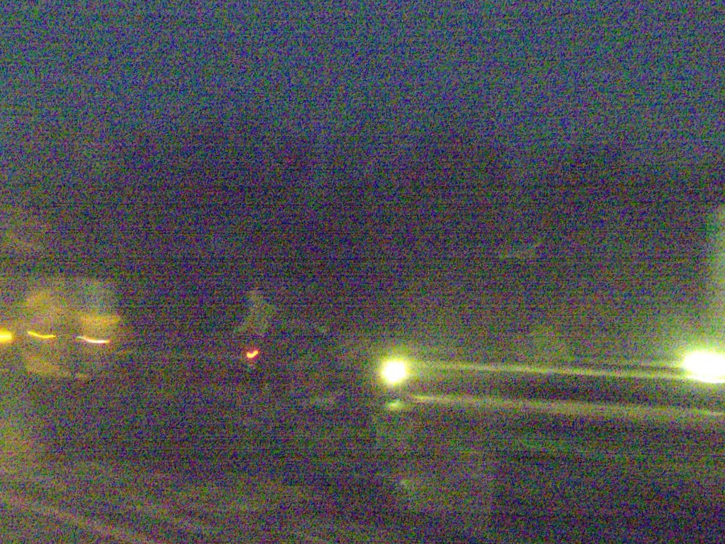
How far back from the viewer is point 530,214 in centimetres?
5303

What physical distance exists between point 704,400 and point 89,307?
1179 inches

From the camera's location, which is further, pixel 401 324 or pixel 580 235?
pixel 580 235

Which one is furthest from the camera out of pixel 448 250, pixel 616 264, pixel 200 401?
pixel 448 250

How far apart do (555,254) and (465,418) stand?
130 feet

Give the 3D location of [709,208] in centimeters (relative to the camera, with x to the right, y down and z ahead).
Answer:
(677, -120, 1449)

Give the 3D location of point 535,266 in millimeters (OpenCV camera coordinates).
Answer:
(11853, -340, 49832)

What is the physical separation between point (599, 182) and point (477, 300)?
2405 cm

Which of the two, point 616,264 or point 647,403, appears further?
point 616,264

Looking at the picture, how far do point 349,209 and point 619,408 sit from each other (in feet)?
179

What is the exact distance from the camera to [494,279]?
54.0 m

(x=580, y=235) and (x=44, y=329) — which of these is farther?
(x=580, y=235)

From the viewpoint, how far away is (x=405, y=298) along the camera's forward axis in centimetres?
4693

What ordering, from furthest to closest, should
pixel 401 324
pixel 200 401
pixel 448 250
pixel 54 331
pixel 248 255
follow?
pixel 448 250, pixel 248 255, pixel 401 324, pixel 54 331, pixel 200 401

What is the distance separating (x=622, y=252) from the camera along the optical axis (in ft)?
177

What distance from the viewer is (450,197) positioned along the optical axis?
57.7m

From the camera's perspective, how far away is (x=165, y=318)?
52.1m

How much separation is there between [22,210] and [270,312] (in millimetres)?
36820

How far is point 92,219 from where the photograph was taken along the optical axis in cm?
6988

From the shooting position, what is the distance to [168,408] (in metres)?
14.6

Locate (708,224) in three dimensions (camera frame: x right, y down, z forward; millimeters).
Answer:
(6755, -906, 14482)

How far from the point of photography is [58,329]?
35732 millimetres

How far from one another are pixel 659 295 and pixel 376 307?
21.4 meters
